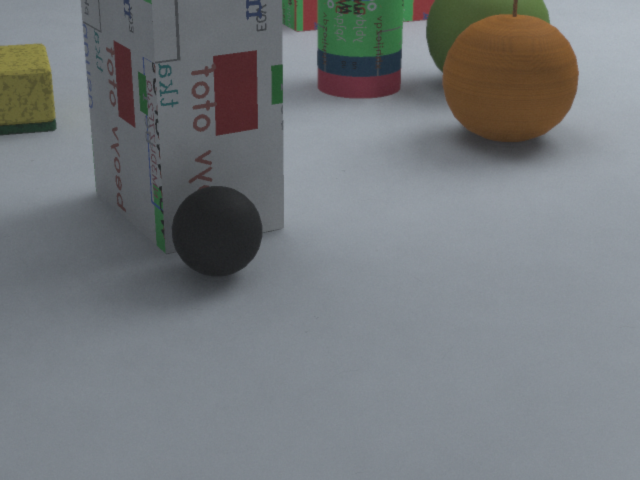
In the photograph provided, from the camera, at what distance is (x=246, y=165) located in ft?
1.713

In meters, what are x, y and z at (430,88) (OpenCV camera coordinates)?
(0.077, -0.105, 0.777)

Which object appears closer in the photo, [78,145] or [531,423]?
[531,423]

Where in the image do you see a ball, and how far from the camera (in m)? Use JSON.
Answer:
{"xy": [217, 231], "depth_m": 0.472}

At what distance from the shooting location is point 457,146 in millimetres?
662

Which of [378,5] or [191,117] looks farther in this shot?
[378,5]

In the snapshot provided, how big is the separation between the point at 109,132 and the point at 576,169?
0.848 feet

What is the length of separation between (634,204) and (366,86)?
0.232 meters

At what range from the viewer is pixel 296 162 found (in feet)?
2.083

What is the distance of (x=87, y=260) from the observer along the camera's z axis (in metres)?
0.511

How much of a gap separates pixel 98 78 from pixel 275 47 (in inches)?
3.87

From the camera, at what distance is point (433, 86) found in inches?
30.77

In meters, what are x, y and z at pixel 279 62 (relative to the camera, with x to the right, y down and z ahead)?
(-0.019, -0.081, 0.512)

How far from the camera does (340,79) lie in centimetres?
75.1

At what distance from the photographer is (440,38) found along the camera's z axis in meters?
0.746

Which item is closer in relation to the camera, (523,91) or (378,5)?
(523,91)

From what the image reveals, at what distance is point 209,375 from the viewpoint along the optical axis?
41.7cm

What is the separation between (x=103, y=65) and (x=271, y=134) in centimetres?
9.0
